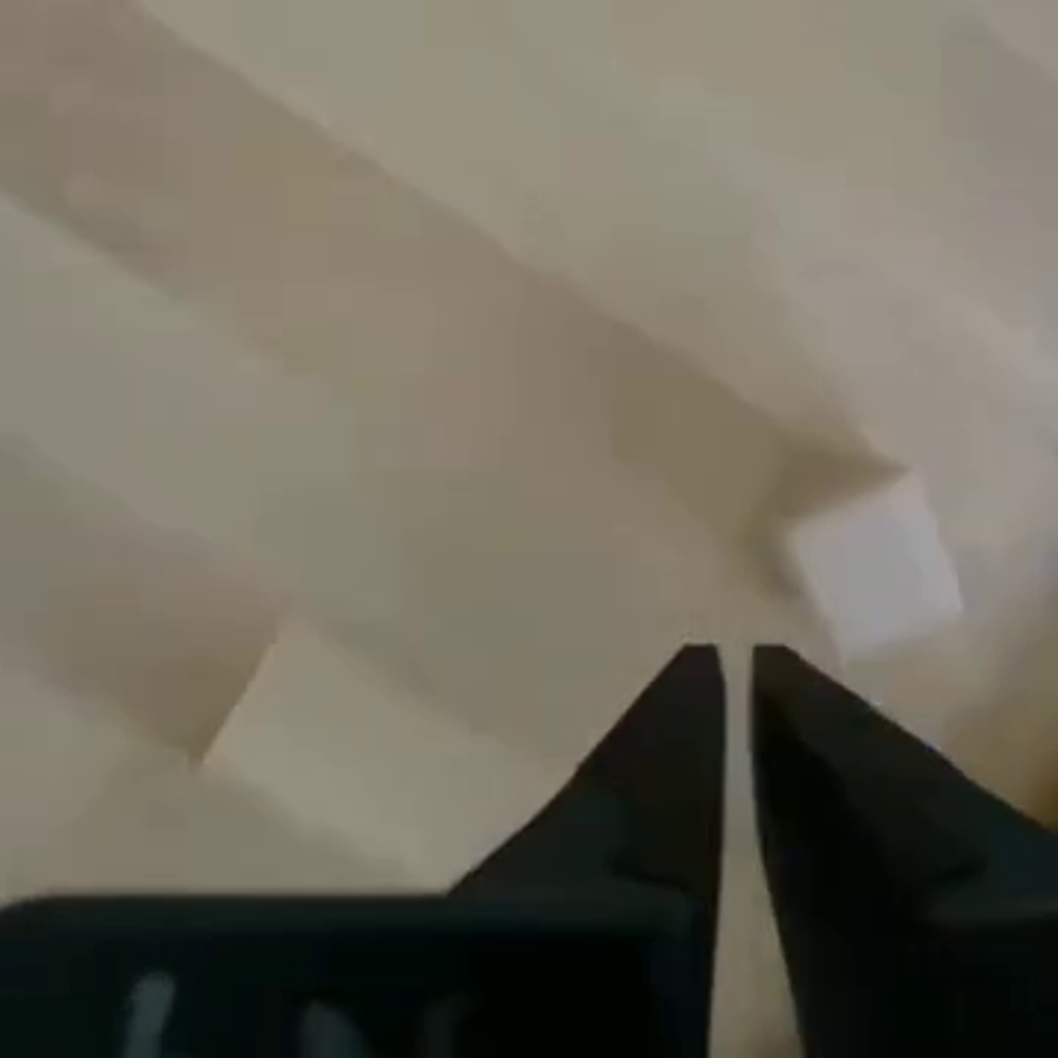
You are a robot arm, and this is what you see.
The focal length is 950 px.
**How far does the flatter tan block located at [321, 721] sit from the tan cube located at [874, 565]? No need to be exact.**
5 inches

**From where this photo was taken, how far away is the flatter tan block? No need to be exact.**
8 inches

